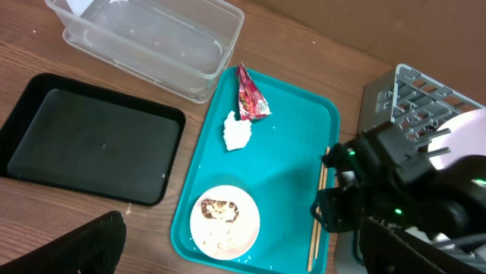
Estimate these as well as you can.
(1) Is the small bowl more than 200 millimetres in width?
Solution: nope
(2) The small bowl at 228,193 is how far from the black tray at 89,138 in millimeters? Tell me briefly.
Solution: Close to 274 millimetres.
(3) The black tray — depth in millimeters? Tell me briefly.
Solution: Roughly 447 millimetres from the viewpoint.
